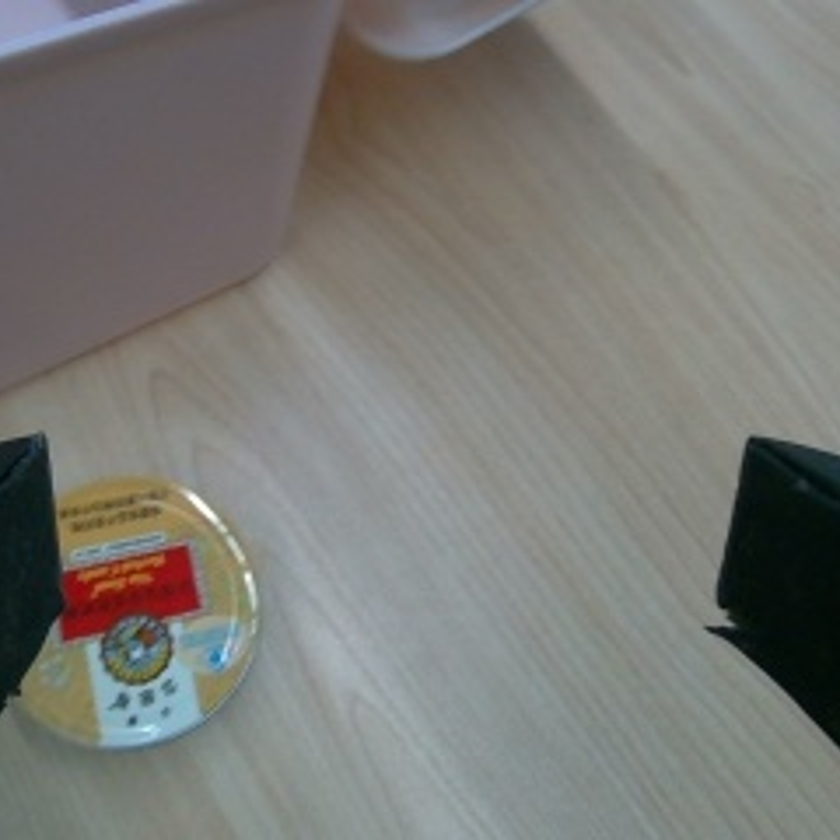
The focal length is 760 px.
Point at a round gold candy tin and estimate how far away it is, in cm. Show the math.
Pixel: (138, 670)
Edge pixels: (122, 748), (173, 483)
Span in the image = √((173 - 122)² + (748 - 483)²) = 270 px
Actual span ≈ 6.8 cm
Depth = focal length · actual span / span in the image = 760 · 6.8 / 270 = 19.1 cm
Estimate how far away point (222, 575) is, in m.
0.20
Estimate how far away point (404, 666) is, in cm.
22.6
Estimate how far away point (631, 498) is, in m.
0.26
